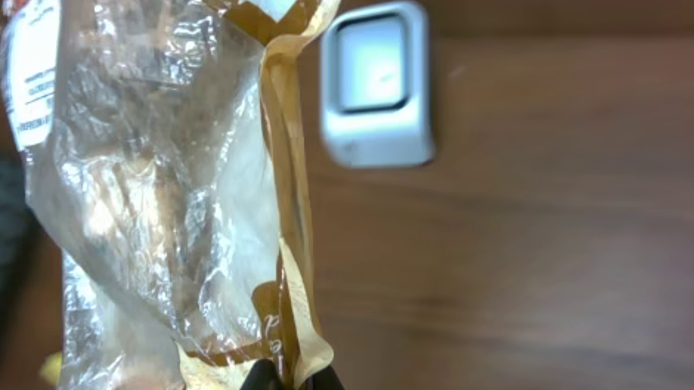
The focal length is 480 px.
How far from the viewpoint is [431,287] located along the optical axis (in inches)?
16.08

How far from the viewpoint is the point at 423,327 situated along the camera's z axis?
399mm

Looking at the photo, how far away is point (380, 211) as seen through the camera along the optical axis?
17.72 inches

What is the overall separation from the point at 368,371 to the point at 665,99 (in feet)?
1.045

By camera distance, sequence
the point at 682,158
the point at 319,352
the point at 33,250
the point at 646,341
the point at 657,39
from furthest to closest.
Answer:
1. the point at 33,250
2. the point at 657,39
3. the point at 682,158
4. the point at 646,341
5. the point at 319,352

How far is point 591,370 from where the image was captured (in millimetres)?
349

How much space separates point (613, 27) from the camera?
17.11 inches

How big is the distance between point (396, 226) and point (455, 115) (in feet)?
0.386

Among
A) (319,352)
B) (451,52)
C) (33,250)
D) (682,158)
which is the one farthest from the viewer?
(33,250)

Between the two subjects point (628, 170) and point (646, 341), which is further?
point (628, 170)

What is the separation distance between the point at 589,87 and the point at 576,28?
0.061 metres

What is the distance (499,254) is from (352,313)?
13.3cm

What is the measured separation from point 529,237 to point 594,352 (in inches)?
3.71

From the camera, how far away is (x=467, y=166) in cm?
43.6

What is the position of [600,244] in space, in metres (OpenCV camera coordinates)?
(0.189, 0.038, 0.377)

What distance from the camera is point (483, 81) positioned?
1.511ft

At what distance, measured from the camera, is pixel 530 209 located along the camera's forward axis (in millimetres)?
403

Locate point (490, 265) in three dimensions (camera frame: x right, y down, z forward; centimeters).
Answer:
(11.5, 5.7, 39.9)

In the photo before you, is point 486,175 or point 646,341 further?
point 486,175

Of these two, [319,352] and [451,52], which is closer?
[319,352]

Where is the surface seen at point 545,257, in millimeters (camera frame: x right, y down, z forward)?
(153, 49, 387)

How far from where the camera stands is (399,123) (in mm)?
406

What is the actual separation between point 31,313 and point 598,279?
0.626 meters
